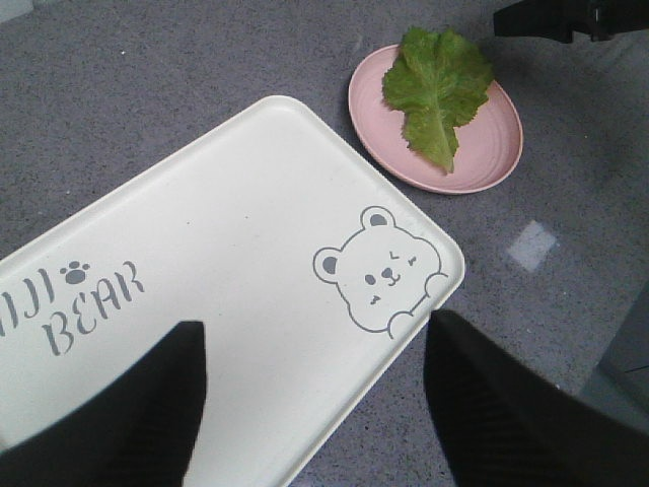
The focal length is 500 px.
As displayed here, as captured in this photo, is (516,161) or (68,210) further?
(516,161)

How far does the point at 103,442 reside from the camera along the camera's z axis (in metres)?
0.07

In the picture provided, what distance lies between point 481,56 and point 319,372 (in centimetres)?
40.3

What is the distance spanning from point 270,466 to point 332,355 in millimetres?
95

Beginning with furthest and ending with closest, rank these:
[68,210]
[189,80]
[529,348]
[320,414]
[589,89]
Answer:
1. [589,89]
2. [189,80]
3. [529,348]
4. [68,210]
5. [320,414]

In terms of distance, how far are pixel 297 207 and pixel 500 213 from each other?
8.64 inches

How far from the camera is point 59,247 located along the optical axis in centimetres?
41.0

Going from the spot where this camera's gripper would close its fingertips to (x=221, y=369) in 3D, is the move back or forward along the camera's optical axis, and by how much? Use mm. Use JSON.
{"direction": "forward", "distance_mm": 273}

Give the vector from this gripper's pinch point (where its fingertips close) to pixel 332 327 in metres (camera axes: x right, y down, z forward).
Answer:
(0.017, 0.060, 0.308)

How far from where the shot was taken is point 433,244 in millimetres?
489

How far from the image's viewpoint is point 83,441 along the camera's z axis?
69mm

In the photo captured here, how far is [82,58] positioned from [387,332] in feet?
1.32

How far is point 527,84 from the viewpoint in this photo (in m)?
0.64

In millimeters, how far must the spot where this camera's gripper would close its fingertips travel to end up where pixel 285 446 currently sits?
292

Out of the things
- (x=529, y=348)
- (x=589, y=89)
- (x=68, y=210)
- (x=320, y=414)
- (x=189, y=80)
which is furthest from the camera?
(x=589, y=89)

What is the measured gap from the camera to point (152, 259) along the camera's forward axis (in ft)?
1.39

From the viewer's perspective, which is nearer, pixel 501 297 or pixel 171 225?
pixel 171 225

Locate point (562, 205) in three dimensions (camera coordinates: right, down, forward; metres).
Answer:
(0.275, -0.018, 0.554)

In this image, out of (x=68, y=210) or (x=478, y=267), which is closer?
(x=68, y=210)

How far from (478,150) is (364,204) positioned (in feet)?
0.53

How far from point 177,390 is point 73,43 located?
524mm

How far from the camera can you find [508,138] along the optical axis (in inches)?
22.20

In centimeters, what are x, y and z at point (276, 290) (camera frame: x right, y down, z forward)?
(-3.1, 6.0, 43.3)

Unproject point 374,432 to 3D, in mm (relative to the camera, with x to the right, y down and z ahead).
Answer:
(49, 167, 399)

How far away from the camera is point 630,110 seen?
0.66 m

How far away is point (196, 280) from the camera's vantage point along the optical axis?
1.386ft

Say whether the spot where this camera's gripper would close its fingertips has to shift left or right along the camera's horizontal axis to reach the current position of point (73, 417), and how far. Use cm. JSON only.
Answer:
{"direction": "left", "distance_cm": 3.6}
